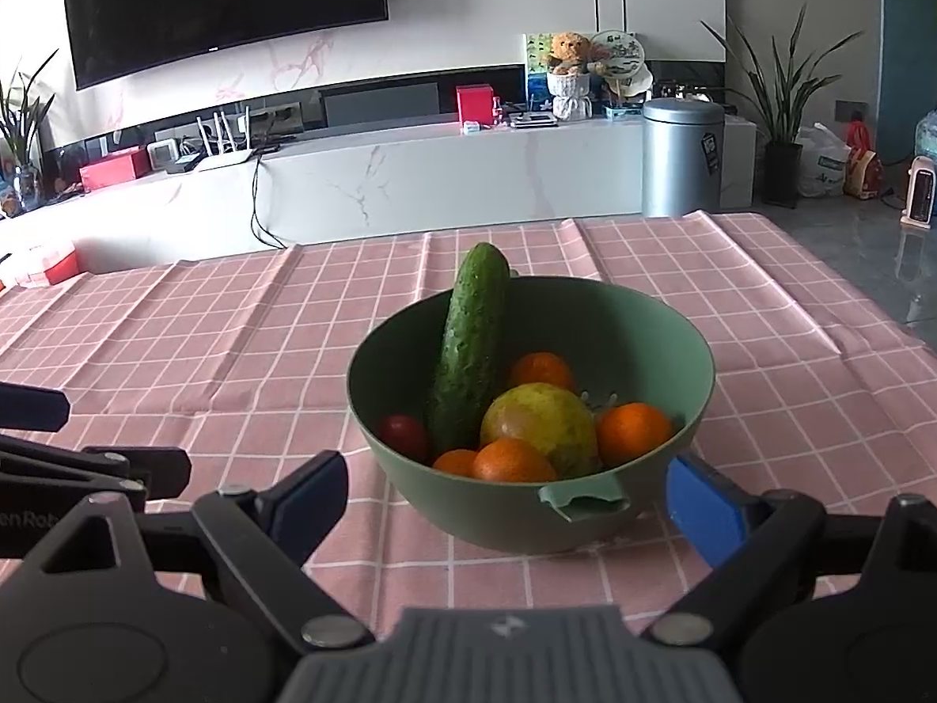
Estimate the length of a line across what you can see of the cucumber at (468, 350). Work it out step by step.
Physical span: about 3.3 cm
Endpoints: (442, 345), (497, 357)
Span in pixels = sqrt((497 - 442)^2 + (357 - 345)^2) = 56 px
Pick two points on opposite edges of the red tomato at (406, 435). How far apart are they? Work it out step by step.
Physical span: about 2.9 cm
Endpoints: (381, 422), (428, 447)
Span in pixels = sqrt((428 - 381)^2 + (447 - 422)^2) = 53 px
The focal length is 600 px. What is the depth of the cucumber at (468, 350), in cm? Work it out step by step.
Depth = focal length * physical span / span in pixels = 600 * 3.3 / 56 = 35.4 cm
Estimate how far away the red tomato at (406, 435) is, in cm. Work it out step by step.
Depth = focal length * physical span / span in pixels = 600 * 2.9 / 53 = 32.8 cm
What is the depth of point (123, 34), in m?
1.554
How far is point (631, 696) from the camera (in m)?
0.047
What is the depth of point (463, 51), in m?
1.849
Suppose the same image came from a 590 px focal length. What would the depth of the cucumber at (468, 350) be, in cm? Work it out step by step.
Depth = focal length * physical span / span in pixels = 590 * 3.3 / 56 = 34.8 cm
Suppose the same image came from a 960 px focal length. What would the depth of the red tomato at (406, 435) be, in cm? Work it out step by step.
Depth = focal length * physical span / span in pixels = 960 * 2.9 / 53 = 52.5 cm
